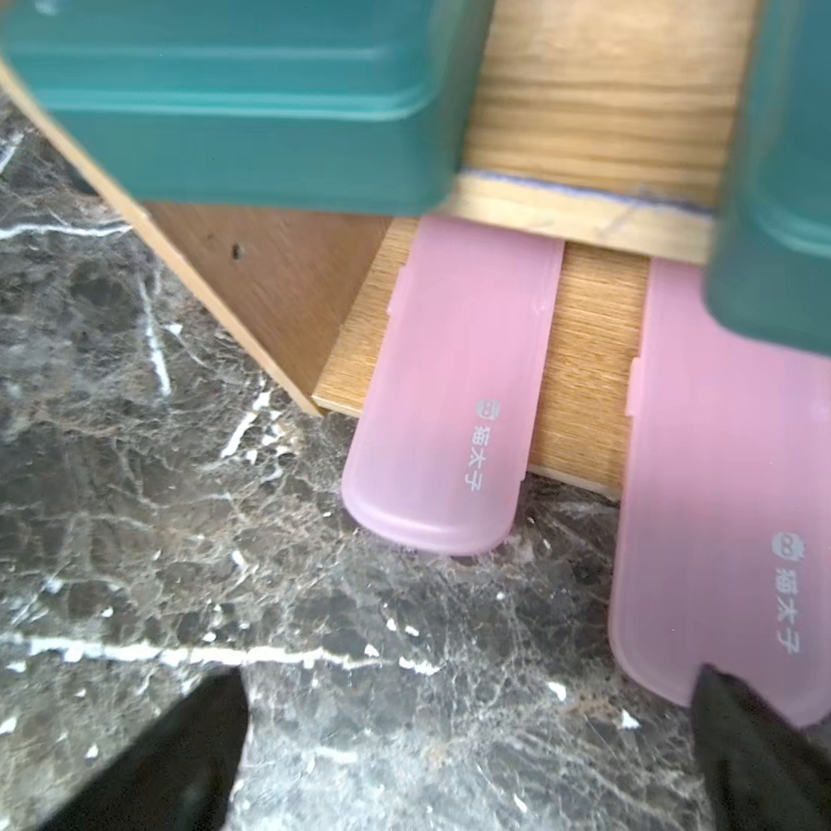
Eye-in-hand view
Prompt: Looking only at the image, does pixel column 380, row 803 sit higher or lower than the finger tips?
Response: Lower.

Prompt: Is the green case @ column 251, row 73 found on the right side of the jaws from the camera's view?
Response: No.

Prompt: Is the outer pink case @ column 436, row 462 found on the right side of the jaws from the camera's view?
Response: No.

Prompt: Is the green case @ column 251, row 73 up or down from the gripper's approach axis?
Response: up

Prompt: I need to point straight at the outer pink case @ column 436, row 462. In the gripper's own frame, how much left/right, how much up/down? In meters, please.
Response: left 0.012, down 0.026

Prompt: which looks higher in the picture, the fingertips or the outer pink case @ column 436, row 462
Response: The outer pink case @ column 436, row 462.

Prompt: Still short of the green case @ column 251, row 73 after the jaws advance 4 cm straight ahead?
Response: No.

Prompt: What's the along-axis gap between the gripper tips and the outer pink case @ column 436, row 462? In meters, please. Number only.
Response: 0.114

